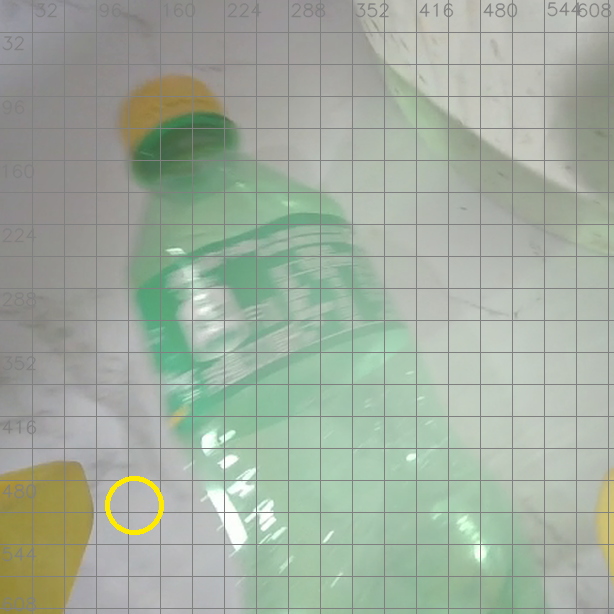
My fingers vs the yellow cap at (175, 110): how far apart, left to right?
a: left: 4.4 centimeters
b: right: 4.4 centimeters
a
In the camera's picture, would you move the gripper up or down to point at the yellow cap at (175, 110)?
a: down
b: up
b
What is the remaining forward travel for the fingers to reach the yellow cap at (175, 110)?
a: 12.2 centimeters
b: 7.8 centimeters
b
